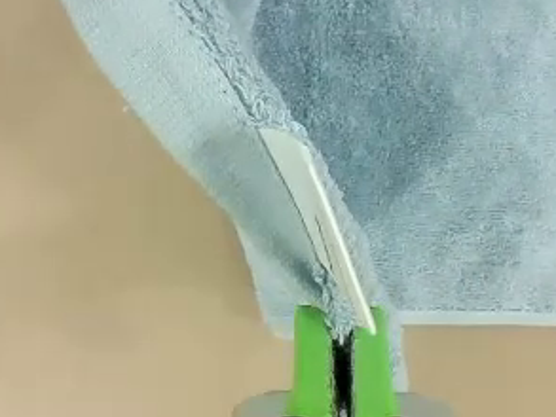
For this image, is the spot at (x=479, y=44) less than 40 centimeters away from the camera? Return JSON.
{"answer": true}

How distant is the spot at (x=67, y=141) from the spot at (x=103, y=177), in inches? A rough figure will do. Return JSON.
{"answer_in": 1}

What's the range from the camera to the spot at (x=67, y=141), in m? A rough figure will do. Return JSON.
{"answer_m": 0.29}

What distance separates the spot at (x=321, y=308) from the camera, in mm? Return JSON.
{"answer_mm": 144}

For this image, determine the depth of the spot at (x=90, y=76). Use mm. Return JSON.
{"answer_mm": 280}

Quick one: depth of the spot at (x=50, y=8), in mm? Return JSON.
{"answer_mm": 273}

